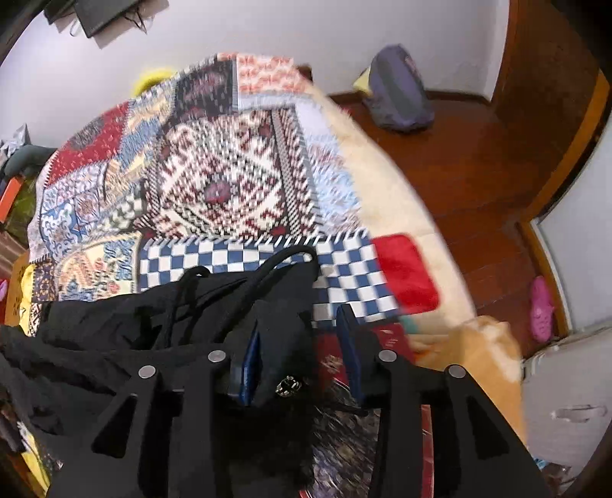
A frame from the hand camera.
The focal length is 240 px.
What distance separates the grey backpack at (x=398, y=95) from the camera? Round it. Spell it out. Thirty-three inches.
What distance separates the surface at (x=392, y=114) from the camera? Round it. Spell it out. Thirty-five inches.
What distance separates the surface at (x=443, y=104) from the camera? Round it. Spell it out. Forty-one inches.
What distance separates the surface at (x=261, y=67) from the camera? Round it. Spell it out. Fifteen inches.
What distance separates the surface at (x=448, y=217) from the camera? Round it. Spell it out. Thirty inches.
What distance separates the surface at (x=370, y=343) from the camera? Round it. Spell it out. Three inches.
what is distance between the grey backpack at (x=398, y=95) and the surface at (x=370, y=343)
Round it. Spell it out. Forty-five inches.
